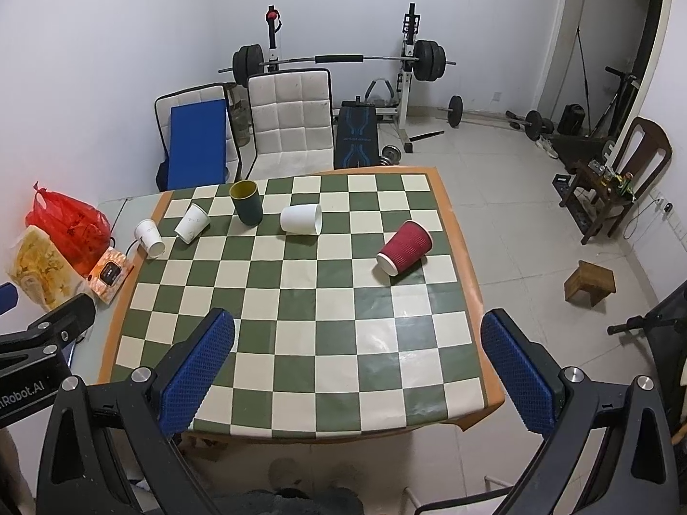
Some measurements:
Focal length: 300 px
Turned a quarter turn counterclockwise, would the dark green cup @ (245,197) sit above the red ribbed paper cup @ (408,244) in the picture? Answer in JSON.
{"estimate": "no"}

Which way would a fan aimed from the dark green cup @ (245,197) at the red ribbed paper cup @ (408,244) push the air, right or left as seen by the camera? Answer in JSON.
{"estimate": "right"}

